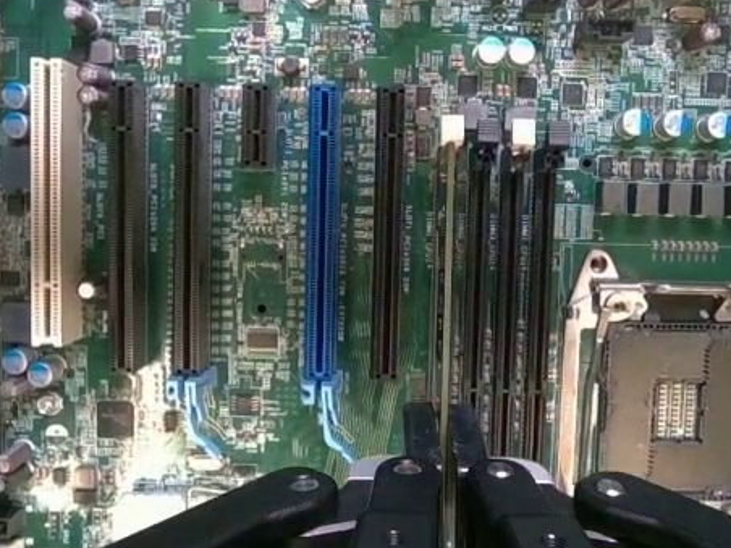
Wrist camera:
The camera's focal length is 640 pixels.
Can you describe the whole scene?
A green motherboard fills the view, with a row of long expansion slots in white, black and blue on the left and a metal-framed processor socket on the right. Black gripper fingers reach in from the bottom edge, holding a thin board over the memory slots. Small chips and capacitors are scattered across the rest of the board.

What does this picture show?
It shows a robot gripper holding a thin board edge-on over the memory slots of a green computer motherboard.

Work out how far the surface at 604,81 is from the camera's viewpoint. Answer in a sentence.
The picture puts the surface at 604,81 at a depth of 19.4 centimetres.

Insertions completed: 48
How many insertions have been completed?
48 insertions have been completed.

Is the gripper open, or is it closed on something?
The gripper is closed on a thin, upright board.

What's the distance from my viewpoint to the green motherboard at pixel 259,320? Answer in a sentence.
The camera sees the green motherboard at pixel 259,320 at a depth of 20.4 centimetres.

